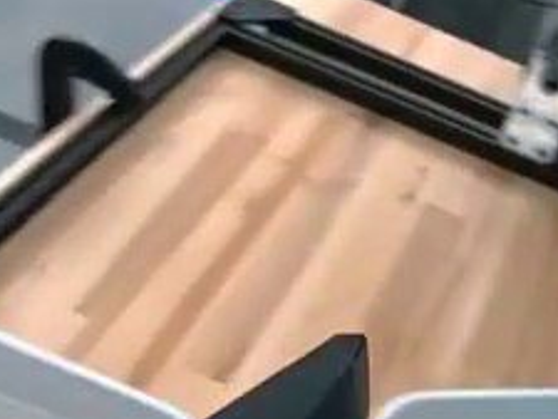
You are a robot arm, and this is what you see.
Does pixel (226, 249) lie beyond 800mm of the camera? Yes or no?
no

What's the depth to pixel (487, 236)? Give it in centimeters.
around 67.8cm

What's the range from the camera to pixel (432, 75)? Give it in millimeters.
around 813mm

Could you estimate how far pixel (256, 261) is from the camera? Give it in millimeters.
around 627mm

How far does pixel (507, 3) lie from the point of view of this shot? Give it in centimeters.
around 253.2cm

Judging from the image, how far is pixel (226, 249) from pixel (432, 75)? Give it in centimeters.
around 31.4cm

